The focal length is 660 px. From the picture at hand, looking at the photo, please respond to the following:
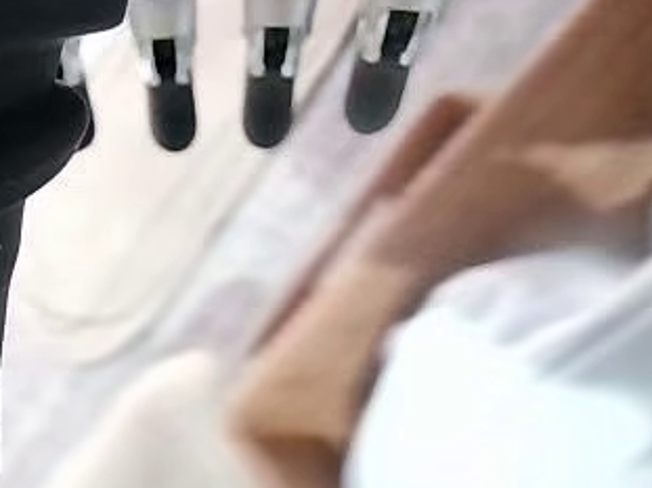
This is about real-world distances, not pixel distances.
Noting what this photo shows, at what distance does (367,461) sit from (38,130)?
32.4 centimetres

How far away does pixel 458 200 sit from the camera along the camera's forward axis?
417 millimetres

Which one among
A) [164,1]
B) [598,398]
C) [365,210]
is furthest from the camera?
[365,210]

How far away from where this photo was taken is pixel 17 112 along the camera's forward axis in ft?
0.188

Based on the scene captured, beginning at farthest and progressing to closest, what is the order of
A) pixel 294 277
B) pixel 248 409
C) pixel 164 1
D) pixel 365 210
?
pixel 294 277 → pixel 365 210 → pixel 248 409 → pixel 164 1

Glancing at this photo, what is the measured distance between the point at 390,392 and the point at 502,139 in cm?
15.9

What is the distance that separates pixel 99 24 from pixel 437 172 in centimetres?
34.4

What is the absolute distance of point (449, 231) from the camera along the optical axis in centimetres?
42.3

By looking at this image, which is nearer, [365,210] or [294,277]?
[365,210]

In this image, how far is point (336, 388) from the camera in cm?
42.7

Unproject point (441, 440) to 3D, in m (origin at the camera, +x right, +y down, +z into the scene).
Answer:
(0.055, 0.095, 0.332)

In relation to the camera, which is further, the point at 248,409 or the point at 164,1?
the point at 248,409

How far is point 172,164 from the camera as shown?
868 mm

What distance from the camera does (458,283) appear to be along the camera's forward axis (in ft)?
1.221

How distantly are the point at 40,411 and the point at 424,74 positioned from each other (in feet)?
2.025

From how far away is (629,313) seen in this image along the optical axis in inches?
12.24

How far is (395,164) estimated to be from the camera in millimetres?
561

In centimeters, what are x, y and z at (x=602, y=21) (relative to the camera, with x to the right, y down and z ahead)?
(14.2, -11.6, 40.7)

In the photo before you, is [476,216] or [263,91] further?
[476,216]

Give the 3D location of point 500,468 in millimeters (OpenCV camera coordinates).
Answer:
(77, 102, 316)

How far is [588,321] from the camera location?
0.317 metres

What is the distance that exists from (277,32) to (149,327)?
0.674 m

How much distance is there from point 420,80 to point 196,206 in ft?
0.949
